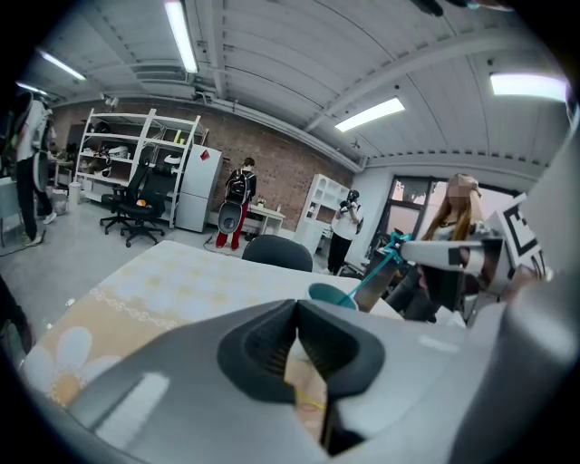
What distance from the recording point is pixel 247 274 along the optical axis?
0.361m

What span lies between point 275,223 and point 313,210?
95.9cm

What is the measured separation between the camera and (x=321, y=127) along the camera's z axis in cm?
250.9

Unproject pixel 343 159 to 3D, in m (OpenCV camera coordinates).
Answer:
(1.187, -1.712, 2.937)

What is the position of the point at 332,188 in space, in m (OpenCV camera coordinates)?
(0.945, -1.037, 3.167)

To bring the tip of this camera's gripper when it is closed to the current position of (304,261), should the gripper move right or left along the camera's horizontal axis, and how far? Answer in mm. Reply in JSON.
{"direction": "right", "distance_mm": 63}

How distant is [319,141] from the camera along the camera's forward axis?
2.583 metres

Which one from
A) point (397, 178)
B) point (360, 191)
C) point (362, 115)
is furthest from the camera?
point (360, 191)

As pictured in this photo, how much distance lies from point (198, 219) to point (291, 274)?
7.872 ft

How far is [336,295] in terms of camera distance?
203 millimetres

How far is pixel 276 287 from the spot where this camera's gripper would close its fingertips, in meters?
0.261

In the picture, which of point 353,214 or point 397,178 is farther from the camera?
point 397,178

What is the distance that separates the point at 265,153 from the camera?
8.809ft

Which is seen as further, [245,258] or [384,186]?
[384,186]

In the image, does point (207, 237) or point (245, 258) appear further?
point (207, 237)

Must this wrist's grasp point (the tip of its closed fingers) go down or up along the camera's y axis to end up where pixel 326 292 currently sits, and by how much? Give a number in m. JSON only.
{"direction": "down", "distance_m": 0.046}

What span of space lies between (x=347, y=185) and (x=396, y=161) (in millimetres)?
1438

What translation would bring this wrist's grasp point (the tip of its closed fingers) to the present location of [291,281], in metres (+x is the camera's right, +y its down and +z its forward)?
(-0.013, 0.099, 0.292)

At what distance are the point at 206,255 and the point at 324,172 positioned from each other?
3452mm

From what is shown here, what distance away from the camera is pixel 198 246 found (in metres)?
1.821

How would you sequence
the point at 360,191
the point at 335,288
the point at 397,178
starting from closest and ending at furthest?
the point at 335,288 → the point at 397,178 → the point at 360,191

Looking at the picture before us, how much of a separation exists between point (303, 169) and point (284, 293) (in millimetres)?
3188

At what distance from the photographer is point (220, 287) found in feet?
0.891

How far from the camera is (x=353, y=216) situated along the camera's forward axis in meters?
2.037

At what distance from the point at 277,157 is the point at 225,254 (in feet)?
7.459

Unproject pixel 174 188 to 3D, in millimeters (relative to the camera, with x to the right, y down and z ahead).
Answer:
(-1985, -731, 1807)

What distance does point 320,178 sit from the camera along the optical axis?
9.689ft
